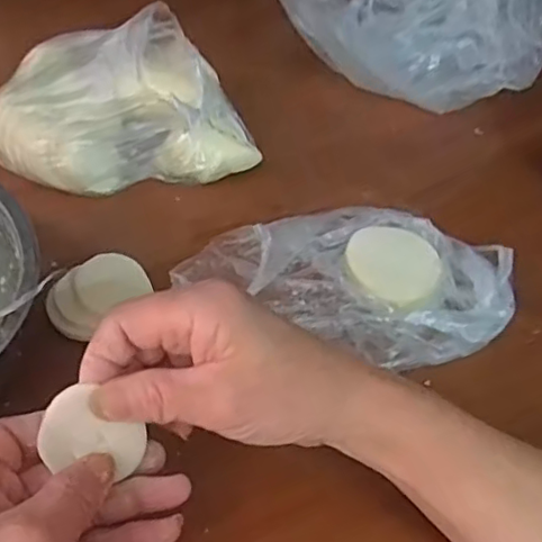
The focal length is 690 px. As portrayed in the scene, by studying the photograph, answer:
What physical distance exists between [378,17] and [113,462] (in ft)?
1.615

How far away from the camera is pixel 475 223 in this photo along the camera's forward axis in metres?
0.571

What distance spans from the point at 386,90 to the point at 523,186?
0.132 meters

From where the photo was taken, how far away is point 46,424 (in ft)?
0.924

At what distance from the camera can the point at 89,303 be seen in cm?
37.7

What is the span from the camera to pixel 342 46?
0.561 m

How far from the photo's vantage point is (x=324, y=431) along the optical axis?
0.287 meters

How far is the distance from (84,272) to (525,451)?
24.2cm

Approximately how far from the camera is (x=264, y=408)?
27.4cm

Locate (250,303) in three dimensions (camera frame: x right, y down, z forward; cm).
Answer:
(-0.9, 1.4, 28.8)

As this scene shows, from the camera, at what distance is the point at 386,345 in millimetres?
404

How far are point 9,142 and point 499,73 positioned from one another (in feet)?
1.337

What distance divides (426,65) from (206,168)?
228 mm

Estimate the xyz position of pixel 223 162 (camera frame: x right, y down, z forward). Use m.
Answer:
(-0.035, -0.075, 0.499)

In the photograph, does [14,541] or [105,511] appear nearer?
[14,541]

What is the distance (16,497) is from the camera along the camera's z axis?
258 mm

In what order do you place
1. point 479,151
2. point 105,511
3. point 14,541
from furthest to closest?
point 479,151 → point 105,511 → point 14,541

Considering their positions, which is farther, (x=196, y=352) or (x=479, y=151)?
(x=479, y=151)

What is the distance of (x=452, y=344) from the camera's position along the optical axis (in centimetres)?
41.5

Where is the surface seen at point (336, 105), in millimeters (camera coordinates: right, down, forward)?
(53, -137, 612)

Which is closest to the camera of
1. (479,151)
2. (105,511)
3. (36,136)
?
(105,511)

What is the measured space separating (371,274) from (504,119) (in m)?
0.269

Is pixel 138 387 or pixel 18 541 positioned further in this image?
pixel 138 387
